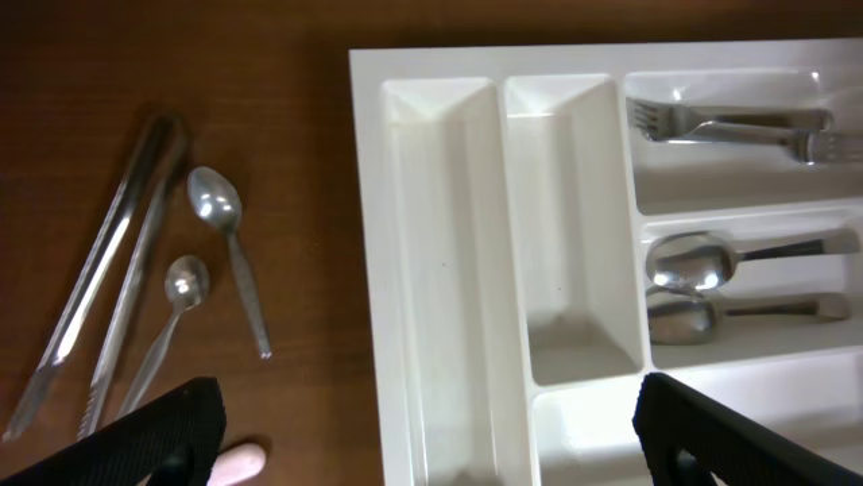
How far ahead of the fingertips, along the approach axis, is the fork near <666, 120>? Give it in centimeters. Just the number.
28

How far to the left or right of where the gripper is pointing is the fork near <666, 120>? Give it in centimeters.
right 19

